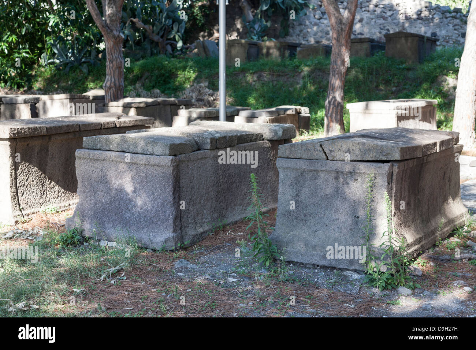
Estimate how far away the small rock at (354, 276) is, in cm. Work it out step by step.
Edges: (342, 272), (363, 277)
Physical span ≈ 15.0 cm
Span in the image = sqrt((363 - 342)^2 + (277 - 272)^2) = 22 px
Focal length ≈ 480 px
Distance from the camera = focal length * physical span / span in the image = 480 * 15.0 / 22 = 327.3 cm
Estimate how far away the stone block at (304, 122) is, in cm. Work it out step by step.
Edges: (307, 113), (307, 131)
Physical span ≈ 38.9 cm
Span in the image = 131 - 113 = 18 px
Distance from the camera = focal length * physical span / span in the image = 480 * 38.9 / 18 = 1037.3 cm
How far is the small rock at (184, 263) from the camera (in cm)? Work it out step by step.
Edges: (174, 265), (197, 265)
Physical span ≈ 17.9 cm
Span in the image = 197 - 174 = 23 px
Distance from the camera = focal length * physical span / span in the image = 480 * 17.9 / 23 = 373.6 cm
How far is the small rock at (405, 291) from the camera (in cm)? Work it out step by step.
Edges: (397, 289), (412, 293)
Physical span ≈ 10.1 cm
Span in the image = sqrt((412 - 397)^2 + (293 - 289)^2) = 16 px
Distance from the camera = focal length * physical span / span in the image = 480 * 10.1 / 16 = 303.0 cm
